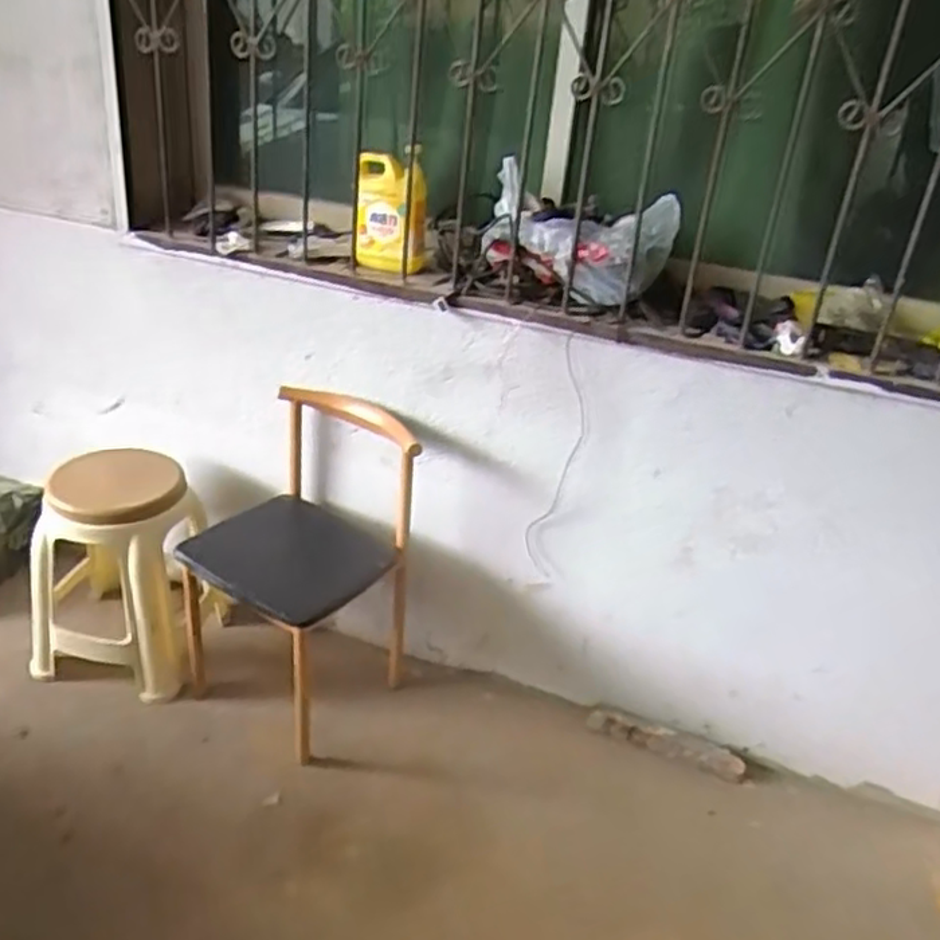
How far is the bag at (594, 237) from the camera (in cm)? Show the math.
Endpoints: (494, 211), (670, 254)
True size ≈ 33.8 cm
Apparent size = √((670 - 494)² + (254 - 211)²) = 181 px
Focal length ≈ 850 px
Distance from the camera = focal length · true size / apparent size = 850 · 33.8 / 181 = 158.7 cm
